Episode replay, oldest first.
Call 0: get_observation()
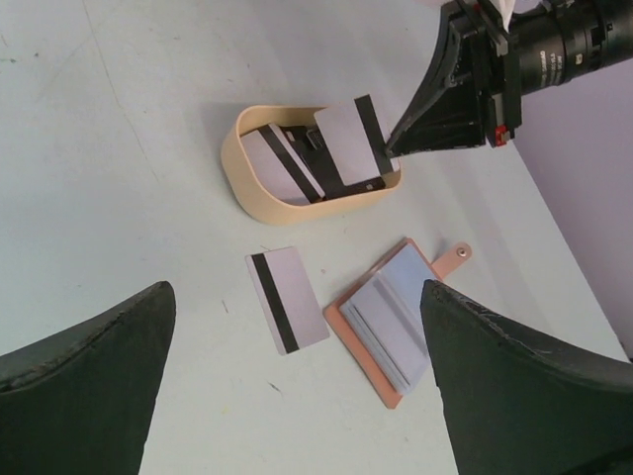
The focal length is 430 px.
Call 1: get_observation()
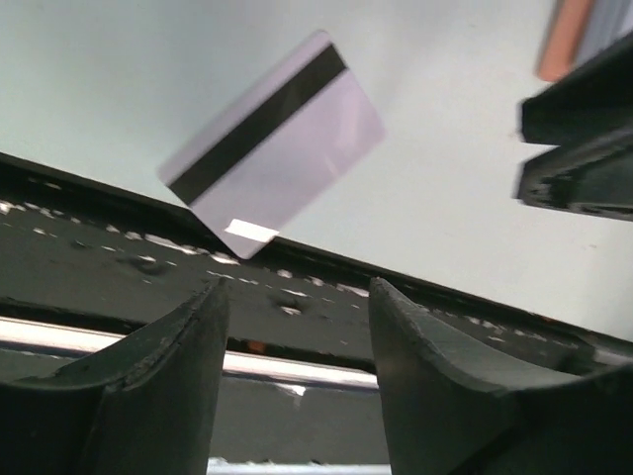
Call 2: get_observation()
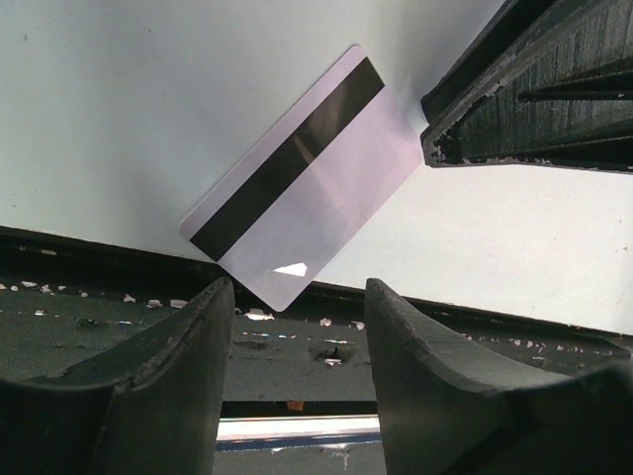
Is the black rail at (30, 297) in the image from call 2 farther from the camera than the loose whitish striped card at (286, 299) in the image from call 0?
no
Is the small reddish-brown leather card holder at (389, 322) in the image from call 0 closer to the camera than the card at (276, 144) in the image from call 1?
no
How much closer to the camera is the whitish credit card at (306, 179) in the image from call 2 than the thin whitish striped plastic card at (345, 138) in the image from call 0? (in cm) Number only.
23
